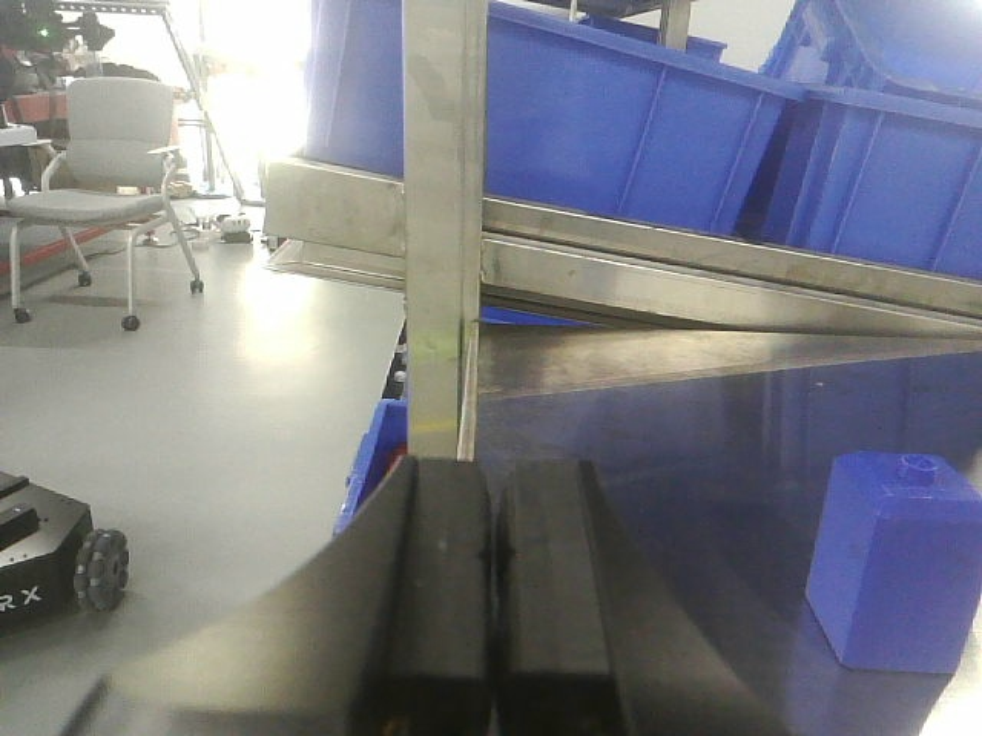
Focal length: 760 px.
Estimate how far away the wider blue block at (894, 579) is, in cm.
28.0
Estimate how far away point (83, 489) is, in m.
1.427
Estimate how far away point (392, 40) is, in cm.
63.2
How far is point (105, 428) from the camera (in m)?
1.635
